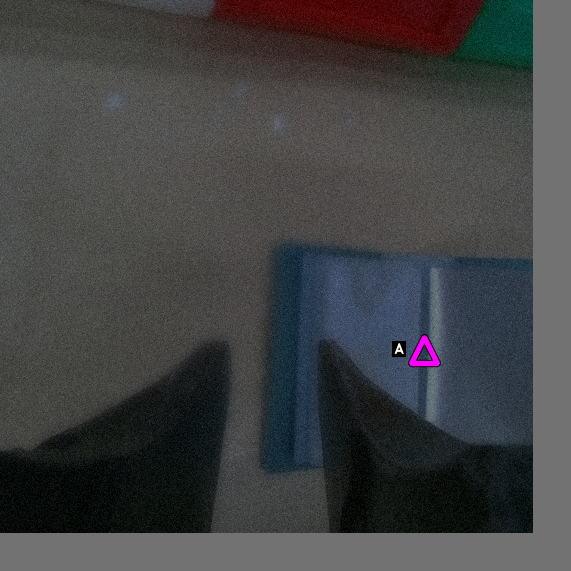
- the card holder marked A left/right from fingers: right 7 cm
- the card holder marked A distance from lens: 24 cm
